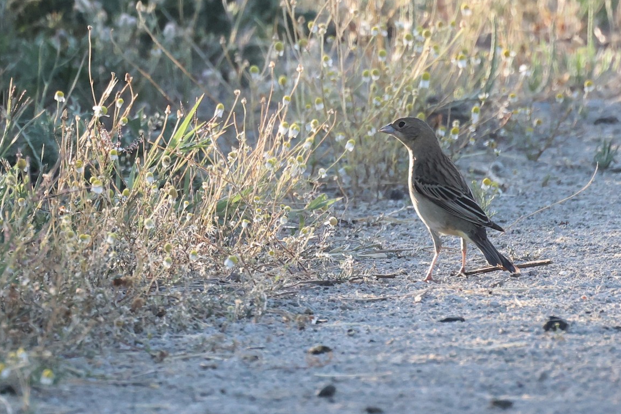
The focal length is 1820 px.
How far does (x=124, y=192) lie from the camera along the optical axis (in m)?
8.97

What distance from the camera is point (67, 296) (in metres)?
7.73

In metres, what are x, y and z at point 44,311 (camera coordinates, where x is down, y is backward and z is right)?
(0.44, -7.63, -1.12)

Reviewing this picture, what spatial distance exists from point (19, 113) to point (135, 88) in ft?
15.6

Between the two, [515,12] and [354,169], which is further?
[515,12]

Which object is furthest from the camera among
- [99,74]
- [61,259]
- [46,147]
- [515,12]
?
[515,12]

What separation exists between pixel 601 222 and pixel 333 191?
2227 mm

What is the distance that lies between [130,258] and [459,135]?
6.04m

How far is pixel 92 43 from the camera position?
15196 mm

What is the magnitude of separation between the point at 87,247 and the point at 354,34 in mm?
5650

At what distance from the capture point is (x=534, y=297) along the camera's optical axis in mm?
9152

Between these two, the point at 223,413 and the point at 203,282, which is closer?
the point at 223,413

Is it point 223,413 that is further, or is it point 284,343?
point 284,343

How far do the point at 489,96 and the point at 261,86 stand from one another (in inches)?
87.5

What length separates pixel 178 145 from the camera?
34.6 ft

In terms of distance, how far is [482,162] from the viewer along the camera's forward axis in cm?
1460

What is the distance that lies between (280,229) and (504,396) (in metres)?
4.20

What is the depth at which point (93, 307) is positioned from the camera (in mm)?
7909

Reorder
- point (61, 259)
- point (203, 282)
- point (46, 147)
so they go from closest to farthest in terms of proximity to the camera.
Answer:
point (61, 259) < point (203, 282) < point (46, 147)

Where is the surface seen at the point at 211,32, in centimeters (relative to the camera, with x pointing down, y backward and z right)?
(-169, -1749, -95)

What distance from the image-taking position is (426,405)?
6.67 metres

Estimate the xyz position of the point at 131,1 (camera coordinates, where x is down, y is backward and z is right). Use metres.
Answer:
(-1.92, -16.95, -1.67)

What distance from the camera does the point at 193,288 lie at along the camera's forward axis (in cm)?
914
